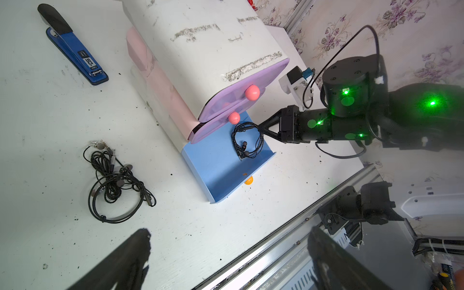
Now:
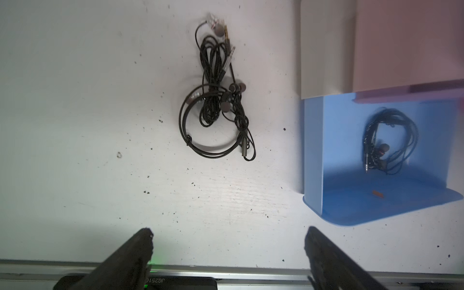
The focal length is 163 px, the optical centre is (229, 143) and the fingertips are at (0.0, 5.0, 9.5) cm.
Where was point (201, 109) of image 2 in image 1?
[104, 193]
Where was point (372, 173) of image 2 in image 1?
[245, 160]
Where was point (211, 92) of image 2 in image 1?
[107, 180]
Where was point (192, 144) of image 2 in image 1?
[108, 219]
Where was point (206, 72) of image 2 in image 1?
[99, 171]
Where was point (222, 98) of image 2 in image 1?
[116, 180]
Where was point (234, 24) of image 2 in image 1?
[110, 138]
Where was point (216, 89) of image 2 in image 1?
[111, 177]
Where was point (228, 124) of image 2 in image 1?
[131, 192]
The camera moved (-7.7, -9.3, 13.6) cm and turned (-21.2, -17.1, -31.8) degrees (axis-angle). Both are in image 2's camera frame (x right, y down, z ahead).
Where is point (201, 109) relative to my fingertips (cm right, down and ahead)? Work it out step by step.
Match in image 1: (104, 193)
Lens distortion: small, but non-square pixels can throw off triangulation
Estimated depth: about 19.0 cm
Right of the camera: about -3.2 cm
Down from the camera: about -3.7 cm
Offset = (right, down, depth) - fingertips = (-3.2, -3.7, 19.0) - (0.0, 5.0, 9.5) = (-3.2, -8.7, 9.5) cm
Between the fingers? no
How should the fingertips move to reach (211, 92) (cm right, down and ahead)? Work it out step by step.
Match in image 1: (107, 180)
Lens distortion: small
With the camera's turn undone = (107, 180) rotated by (21.2, 17.1, 31.8) degrees = (180, 70)
Shift in x = 180 - 211 = -31 px
Pixels from centre = 180 - 229 = -49 px
Depth = (focal length * move right - pixels from centre * move ahead) / shift = (163 * (-7.7) - (-49) * 13.6) / (-31) = (-1255.1 - (-666.4)) / (-31) = -588.7 / (-31) = 19.0 cm
Right of the camera: about -2.1 cm
Down from the camera: about -5.5 cm
Offset = (right, down, depth) - fingertips = (-2.1, -5.5, 19.0) - (0.0, 5.0, 9.5) = (-2.1, -10.5, 9.5) cm
Between the fingers? no
